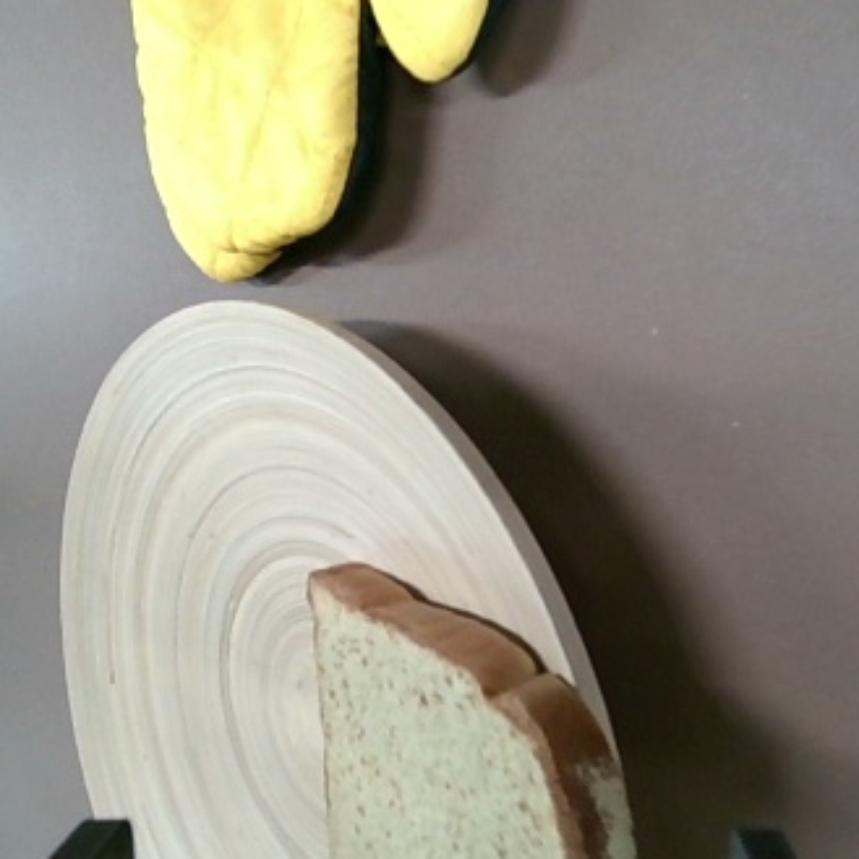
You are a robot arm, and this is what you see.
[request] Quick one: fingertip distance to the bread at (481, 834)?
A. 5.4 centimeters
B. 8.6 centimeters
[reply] B.
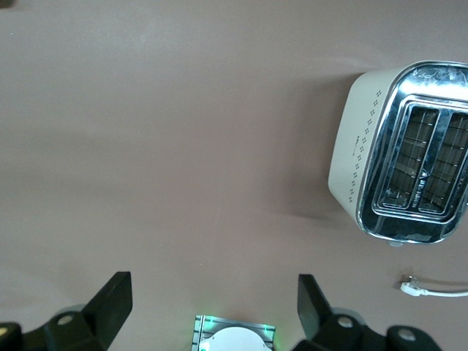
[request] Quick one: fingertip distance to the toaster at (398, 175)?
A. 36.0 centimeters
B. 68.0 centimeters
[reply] A.
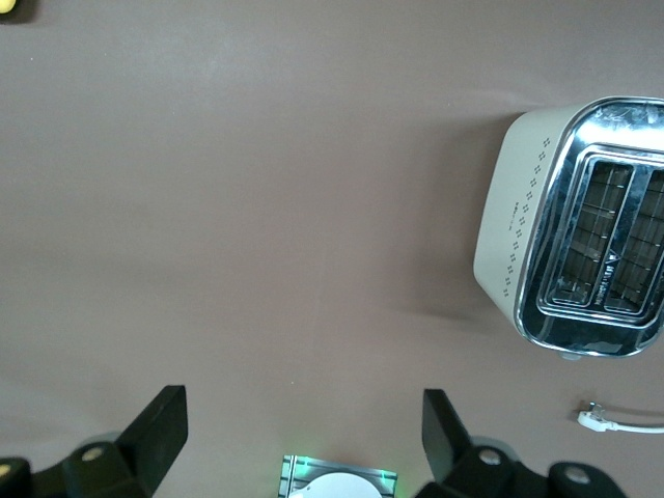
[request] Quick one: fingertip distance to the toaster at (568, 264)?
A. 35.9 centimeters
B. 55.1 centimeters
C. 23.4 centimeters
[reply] A.
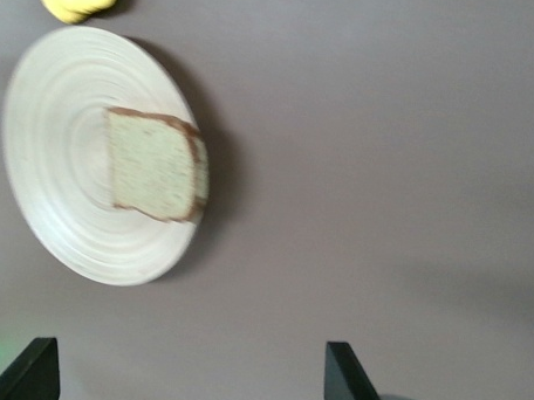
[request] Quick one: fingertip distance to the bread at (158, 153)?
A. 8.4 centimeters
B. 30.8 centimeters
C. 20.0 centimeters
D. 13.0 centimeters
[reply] B.
